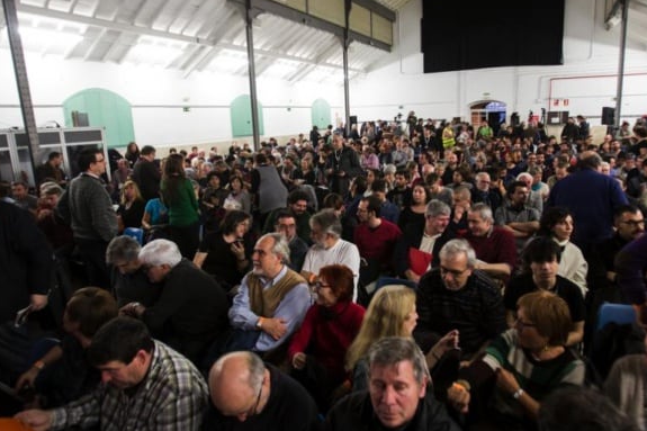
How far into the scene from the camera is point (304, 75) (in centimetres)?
1767

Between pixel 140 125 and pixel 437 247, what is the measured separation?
11.7m

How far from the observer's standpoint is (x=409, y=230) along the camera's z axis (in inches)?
132

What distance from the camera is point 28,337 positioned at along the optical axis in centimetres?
264

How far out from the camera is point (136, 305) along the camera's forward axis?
2462mm

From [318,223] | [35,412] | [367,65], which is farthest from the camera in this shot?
[367,65]

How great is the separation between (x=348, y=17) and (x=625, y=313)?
13347 mm

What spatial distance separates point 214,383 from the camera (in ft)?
5.04

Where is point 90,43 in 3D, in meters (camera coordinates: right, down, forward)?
(-5.86, -4.39, 10.46)

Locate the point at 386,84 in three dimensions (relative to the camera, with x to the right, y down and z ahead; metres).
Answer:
(3.02, -6.20, 18.60)

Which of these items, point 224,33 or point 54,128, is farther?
point 224,33

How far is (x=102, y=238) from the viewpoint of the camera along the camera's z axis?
3.63 m

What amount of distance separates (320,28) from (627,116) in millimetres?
11433

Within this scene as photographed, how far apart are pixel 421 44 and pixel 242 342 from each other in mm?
17589

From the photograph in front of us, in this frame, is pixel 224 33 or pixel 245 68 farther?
pixel 245 68

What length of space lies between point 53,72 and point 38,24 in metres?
1.32

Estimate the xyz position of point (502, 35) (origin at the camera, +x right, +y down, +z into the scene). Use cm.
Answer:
(721, -724, 1530)

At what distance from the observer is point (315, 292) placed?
268 cm

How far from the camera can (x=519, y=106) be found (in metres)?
15.7

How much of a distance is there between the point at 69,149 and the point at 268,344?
8509 millimetres

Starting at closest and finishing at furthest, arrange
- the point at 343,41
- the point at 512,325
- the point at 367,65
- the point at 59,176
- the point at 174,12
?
the point at 512,325, the point at 59,176, the point at 174,12, the point at 343,41, the point at 367,65

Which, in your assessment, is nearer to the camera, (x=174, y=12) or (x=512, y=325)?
(x=512, y=325)

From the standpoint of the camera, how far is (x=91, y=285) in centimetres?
404
